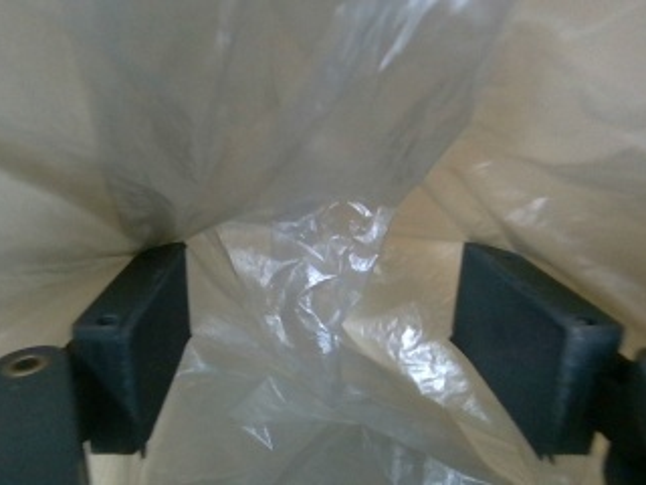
What is the depth value of the spot at column 584, row 399? Answer in centimetres. No need to be exact.

7

What is the depth value of the spot at column 560, row 358? Answer in centimetres. No need to be exact.

7

What is the depth value of the spot at column 37, row 401? Answer in centimetres. No need to be exact.

5

What is the depth value of the spot at column 124, row 425? Answer in centimetres. No need to be exact.

7

